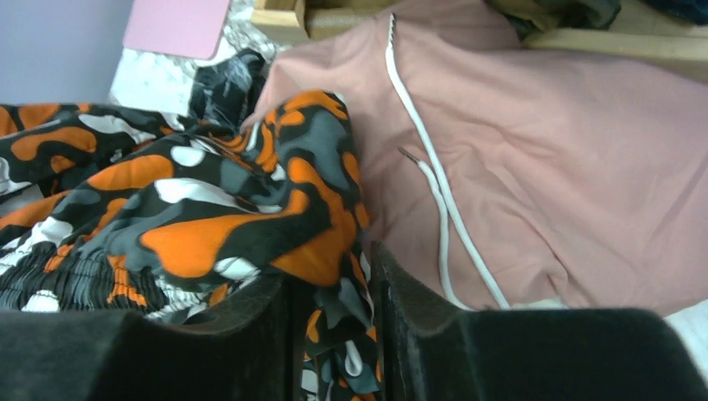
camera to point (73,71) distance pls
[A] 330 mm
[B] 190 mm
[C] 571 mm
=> C
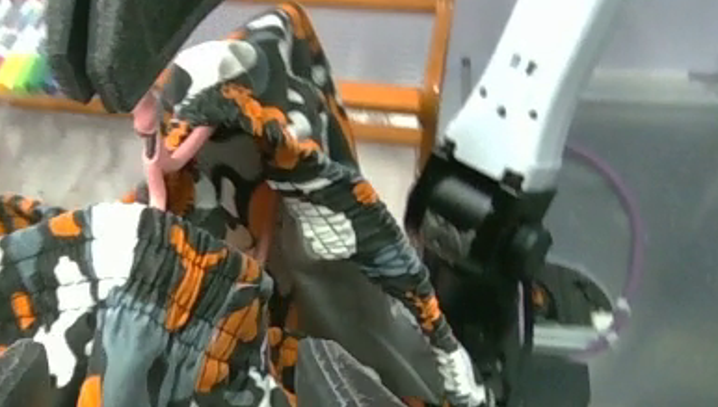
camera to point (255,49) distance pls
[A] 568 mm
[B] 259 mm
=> B
